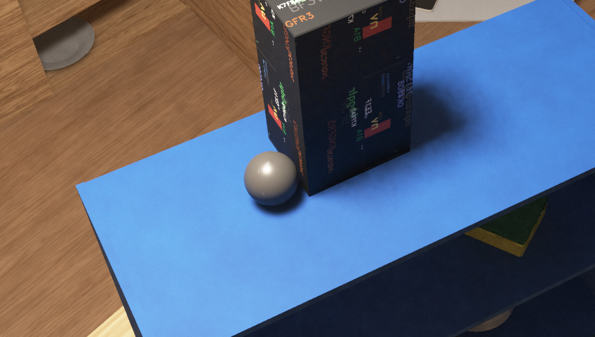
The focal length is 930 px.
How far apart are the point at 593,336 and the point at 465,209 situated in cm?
34.7

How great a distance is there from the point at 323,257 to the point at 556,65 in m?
0.27

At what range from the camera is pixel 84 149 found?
1980 millimetres

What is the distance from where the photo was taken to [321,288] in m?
0.64

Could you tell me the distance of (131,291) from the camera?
0.64 m

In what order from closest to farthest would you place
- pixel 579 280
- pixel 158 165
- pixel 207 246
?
pixel 207 246
pixel 158 165
pixel 579 280

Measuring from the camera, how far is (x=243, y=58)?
6.901ft

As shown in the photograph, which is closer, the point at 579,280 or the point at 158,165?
the point at 158,165

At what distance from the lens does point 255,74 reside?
6.830ft

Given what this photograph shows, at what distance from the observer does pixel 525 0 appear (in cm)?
218.7

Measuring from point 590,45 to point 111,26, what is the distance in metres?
1.61

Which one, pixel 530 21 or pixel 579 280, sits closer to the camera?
pixel 530 21

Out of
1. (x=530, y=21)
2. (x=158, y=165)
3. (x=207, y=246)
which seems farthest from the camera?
(x=530, y=21)

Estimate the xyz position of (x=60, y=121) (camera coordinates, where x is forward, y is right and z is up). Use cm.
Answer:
(203.9, -52.1, 10.3)

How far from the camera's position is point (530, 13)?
0.80m

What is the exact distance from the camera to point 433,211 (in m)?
0.67

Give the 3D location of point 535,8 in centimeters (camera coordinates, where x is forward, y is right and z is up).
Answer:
(80.5, 20.6, 13.9)

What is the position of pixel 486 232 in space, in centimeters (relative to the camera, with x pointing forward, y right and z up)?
(81.8, 16.7, -5.6)

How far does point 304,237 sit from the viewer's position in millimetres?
664

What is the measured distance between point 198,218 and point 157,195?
41 mm

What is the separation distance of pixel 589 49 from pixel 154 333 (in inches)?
16.66

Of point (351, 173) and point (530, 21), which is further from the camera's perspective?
point (530, 21)

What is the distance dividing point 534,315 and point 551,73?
11.95 inches
